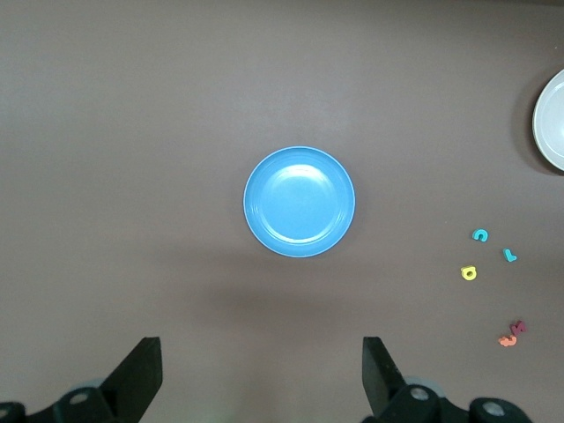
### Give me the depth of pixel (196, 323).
About 659 mm

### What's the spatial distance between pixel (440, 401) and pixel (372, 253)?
About 553 mm

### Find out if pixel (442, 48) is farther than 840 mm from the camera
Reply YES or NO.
NO

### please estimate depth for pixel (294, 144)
About 617 mm

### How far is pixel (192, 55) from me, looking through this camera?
About 599 mm

